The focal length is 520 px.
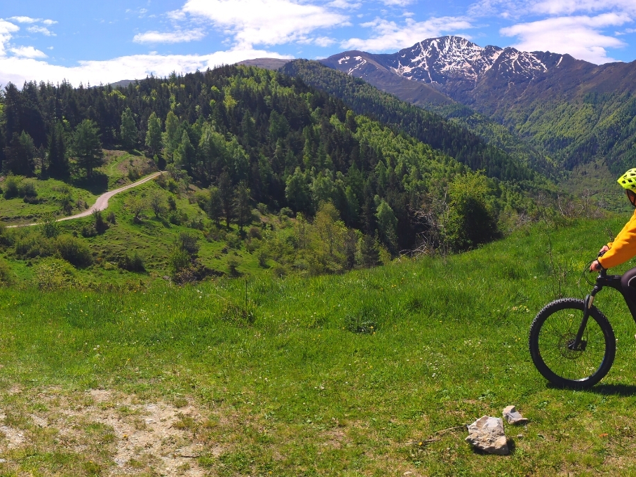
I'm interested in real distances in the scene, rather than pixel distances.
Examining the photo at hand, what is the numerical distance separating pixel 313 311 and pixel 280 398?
3571 mm

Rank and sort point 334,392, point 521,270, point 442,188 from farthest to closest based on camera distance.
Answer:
1. point 442,188
2. point 521,270
3. point 334,392

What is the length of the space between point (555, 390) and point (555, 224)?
1328 cm

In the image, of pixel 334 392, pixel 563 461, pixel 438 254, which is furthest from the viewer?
pixel 438 254

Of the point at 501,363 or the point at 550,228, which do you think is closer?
the point at 501,363

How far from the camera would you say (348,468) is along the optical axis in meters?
5.58

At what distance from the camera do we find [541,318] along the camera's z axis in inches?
280

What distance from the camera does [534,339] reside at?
709 cm

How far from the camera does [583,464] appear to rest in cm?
511

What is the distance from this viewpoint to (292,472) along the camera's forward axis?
5568 mm

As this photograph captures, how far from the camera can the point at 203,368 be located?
8.60 metres

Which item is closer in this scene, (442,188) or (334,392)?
(334,392)

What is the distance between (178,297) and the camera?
12.4m

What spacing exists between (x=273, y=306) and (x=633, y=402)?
729cm

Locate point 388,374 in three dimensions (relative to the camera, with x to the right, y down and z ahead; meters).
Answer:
(1.09, 2.08, 7.94)

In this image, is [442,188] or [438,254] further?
[442,188]

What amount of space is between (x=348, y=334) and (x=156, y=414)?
3.93 m

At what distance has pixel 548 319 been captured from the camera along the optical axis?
7173mm

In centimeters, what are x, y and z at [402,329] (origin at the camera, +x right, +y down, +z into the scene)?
(163, 174, 989)

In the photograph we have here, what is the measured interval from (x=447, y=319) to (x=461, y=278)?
325cm

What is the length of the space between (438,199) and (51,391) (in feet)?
73.0

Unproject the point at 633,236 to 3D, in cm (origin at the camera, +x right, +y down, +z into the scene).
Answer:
(384, -3, 611)

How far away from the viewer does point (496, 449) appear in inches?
215
